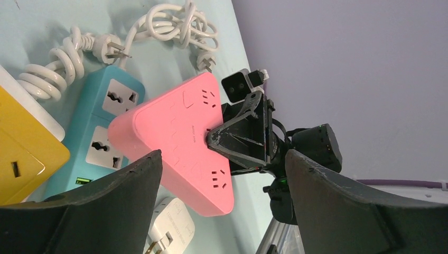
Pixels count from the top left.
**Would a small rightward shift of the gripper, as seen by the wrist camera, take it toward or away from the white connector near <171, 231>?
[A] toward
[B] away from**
B

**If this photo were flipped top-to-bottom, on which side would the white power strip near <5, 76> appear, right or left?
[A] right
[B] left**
B

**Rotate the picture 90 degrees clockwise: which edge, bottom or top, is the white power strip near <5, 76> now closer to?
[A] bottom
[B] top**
B

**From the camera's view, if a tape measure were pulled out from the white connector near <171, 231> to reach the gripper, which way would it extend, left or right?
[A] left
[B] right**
B

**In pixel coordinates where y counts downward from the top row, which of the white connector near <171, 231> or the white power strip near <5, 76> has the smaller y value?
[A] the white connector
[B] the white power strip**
B

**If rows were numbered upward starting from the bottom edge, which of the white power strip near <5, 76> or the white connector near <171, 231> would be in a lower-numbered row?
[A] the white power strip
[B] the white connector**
B

